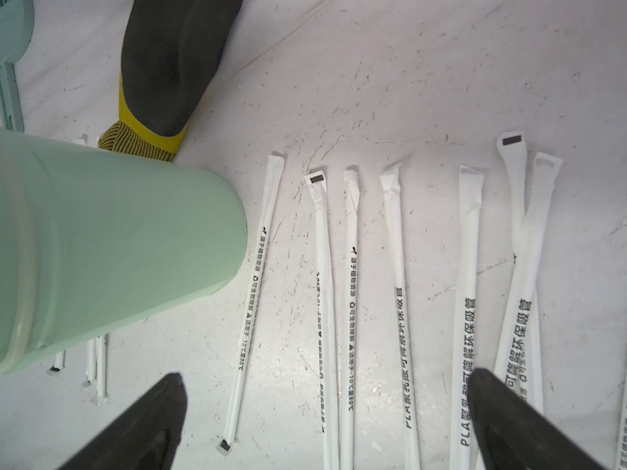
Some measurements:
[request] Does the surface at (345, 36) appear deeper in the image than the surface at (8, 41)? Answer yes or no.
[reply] No.
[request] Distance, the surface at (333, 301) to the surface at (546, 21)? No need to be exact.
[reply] 22 cm.
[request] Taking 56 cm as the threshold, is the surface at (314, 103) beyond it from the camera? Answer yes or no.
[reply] No.
